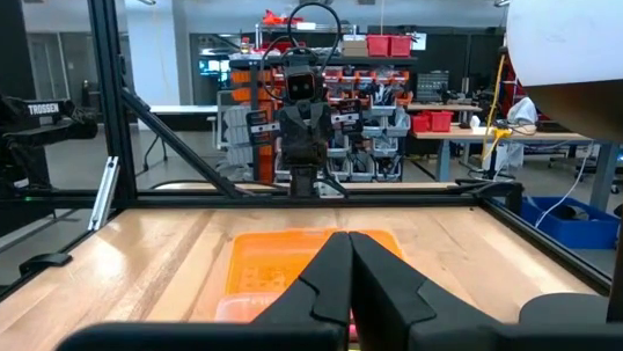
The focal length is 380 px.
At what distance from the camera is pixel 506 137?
7.587 feet

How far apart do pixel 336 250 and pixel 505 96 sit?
4340 mm

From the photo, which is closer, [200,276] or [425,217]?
[200,276]

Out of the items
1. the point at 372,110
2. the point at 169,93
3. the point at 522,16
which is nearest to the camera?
the point at 522,16

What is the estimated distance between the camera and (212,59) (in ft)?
15.801

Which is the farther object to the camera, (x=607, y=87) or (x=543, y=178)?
(x=543, y=178)

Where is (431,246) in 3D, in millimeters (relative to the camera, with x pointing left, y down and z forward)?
(-189, 111, 588)

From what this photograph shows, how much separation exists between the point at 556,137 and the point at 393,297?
2.777 metres

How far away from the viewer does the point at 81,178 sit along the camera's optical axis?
10.333 feet

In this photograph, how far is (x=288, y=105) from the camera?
1.932 feet

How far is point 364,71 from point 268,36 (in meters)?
1.991

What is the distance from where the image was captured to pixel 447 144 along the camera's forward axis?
101.58 inches

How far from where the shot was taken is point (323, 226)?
2.199ft

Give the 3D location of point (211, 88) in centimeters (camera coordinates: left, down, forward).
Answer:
(130.4, -112.9, 488.6)

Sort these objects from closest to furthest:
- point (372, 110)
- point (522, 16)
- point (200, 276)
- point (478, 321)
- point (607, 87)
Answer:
point (478, 321), point (607, 87), point (522, 16), point (200, 276), point (372, 110)

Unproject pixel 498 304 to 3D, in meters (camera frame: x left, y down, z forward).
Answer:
(-0.219, 0.150, 0.433)

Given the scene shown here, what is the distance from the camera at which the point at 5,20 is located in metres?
2.406

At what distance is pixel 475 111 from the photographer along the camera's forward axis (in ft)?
8.786

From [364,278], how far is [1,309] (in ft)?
1.698

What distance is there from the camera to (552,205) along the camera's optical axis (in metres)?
2.641

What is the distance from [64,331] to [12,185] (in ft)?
1.751

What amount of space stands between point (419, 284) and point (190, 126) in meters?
4.597

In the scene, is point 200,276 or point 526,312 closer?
point 526,312
